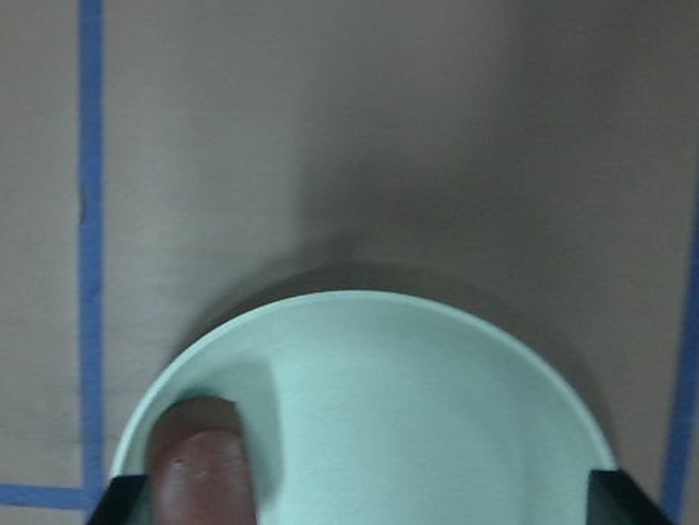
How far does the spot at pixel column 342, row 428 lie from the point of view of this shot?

About 0.296 metres.

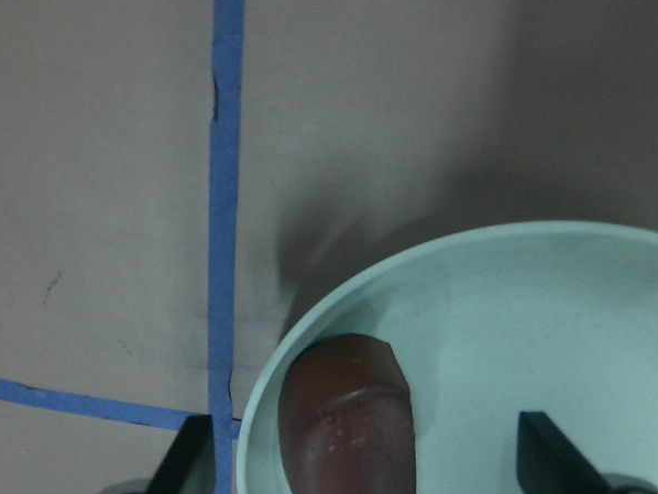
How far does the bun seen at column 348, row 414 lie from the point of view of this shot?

About 0.146 metres.

